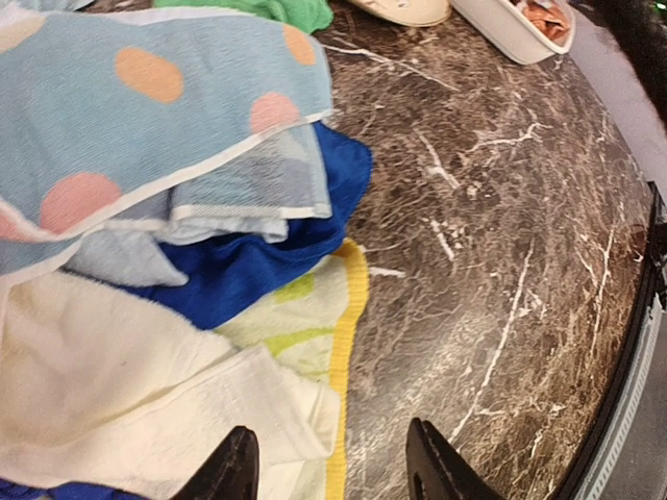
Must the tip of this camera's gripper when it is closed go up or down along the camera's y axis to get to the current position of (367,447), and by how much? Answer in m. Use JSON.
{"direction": "down", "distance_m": 0.086}

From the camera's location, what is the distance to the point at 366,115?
0.990 feet

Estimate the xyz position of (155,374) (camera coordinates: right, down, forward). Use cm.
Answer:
(-8.5, 6.2, 16.0)

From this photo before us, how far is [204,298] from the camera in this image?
0.606ft

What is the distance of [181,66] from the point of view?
18.0 centimetres

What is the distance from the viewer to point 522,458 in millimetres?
276

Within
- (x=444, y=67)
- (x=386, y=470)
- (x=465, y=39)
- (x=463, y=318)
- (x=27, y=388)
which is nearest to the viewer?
(x=27, y=388)

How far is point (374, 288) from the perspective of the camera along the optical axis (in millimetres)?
262

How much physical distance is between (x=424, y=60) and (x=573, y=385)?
16.24 inches

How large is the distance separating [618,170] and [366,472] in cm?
68.9

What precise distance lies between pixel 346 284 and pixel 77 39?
211 millimetres

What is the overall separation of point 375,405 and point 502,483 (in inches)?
6.84

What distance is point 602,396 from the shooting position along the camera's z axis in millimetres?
345

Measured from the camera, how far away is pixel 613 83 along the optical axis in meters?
0.591

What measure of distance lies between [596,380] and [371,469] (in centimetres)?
33.6

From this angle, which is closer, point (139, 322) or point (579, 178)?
point (139, 322)

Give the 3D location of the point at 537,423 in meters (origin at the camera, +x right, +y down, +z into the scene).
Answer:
(0.217, 0.176, 0.292)

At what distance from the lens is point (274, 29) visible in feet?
0.730

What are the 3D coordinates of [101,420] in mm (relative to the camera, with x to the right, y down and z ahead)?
(-107, 81, 135)

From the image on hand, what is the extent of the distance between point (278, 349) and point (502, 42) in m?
0.502

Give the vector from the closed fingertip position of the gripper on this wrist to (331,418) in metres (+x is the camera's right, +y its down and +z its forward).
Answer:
(0.002, 0.047, 0.109)

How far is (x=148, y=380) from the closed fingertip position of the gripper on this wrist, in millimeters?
112

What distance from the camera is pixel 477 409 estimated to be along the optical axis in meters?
0.270

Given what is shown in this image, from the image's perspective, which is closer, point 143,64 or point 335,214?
point 143,64

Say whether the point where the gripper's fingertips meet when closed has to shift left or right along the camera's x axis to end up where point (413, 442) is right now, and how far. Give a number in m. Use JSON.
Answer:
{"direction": "right", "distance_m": 0.022}

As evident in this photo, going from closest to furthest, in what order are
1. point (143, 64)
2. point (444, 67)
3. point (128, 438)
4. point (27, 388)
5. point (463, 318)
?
point (27, 388) < point (128, 438) < point (143, 64) < point (463, 318) < point (444, 67)
